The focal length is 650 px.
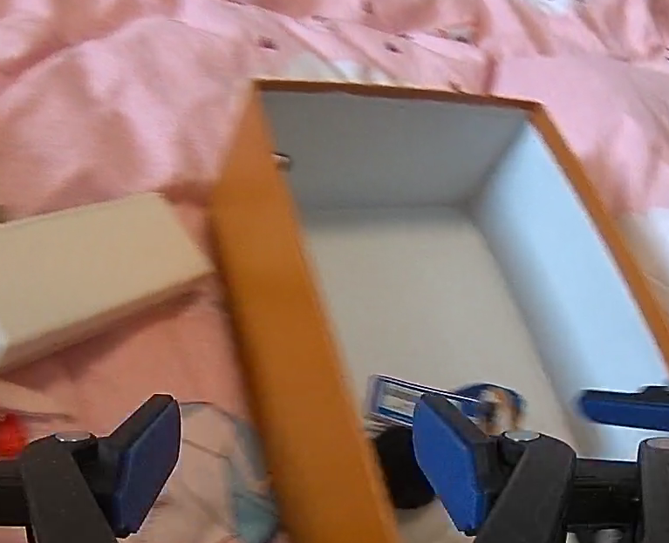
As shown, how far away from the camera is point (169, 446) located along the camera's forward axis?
0.130m

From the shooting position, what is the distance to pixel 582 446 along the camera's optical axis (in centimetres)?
40.0

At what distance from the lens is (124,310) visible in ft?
0.978

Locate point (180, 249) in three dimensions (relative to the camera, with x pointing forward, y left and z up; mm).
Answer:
(346, 82, 12)

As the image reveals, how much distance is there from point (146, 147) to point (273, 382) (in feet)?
0.550

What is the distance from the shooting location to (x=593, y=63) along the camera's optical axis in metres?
0.559

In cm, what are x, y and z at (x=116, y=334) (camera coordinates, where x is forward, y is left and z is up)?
(31.8, 11.0, -3.2)

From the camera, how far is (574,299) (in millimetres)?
414

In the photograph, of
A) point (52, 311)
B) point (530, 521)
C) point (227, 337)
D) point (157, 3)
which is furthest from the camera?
point (157, 3)

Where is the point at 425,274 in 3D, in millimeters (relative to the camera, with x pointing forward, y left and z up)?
(445, -62, -2)

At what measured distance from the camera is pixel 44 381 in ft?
0.901

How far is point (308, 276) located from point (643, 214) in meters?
0.300

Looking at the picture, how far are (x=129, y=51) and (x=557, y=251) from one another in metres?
0.319

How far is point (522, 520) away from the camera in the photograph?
77mm

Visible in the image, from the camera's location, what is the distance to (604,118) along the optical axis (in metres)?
0.499

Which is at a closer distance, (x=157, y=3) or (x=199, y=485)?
(x=199, y=485)

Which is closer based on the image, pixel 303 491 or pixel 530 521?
pixel 530 521

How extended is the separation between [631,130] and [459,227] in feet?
0.565

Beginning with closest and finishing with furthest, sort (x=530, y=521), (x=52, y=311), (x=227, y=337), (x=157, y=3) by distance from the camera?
1. (x=530, y=521)
2. (x=52, y=311)
3. (x=227, y=337)
4. (x=157, y=3)

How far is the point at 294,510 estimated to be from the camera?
0.302 meters

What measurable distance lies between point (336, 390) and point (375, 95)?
0.179 meters

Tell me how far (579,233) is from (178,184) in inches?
10.08

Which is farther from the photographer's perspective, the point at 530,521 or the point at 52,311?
the point at 52,311
